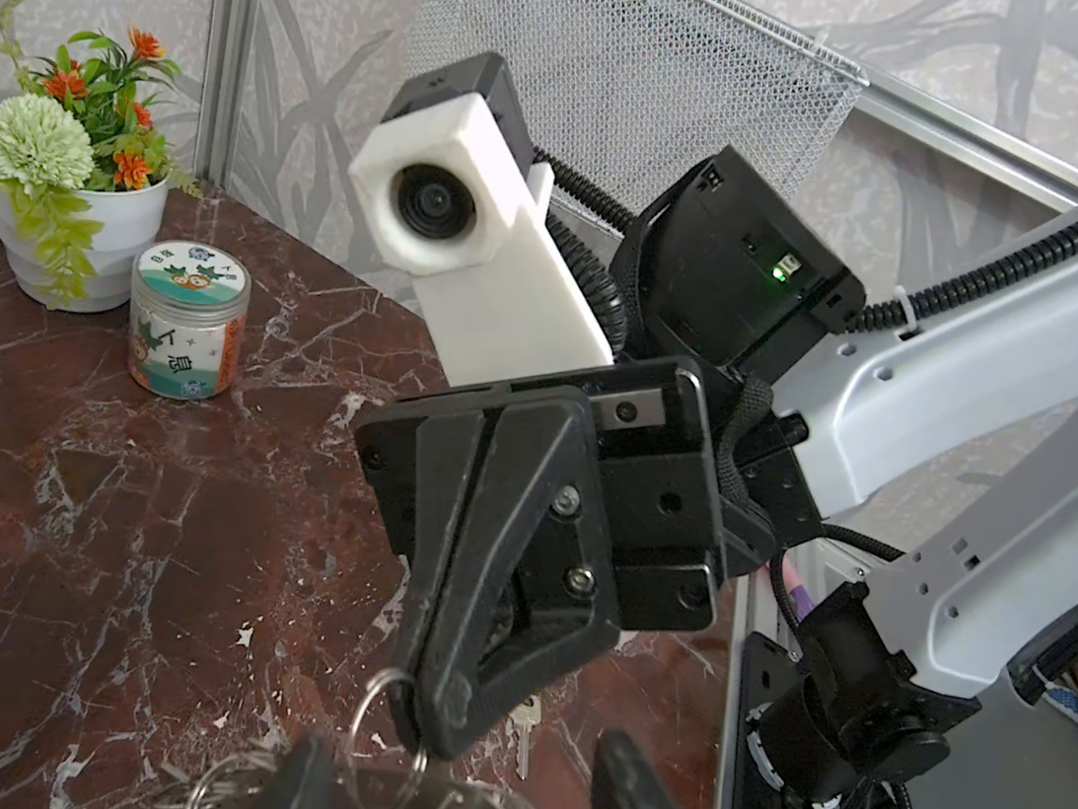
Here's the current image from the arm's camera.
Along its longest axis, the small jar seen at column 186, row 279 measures 0.11 m.
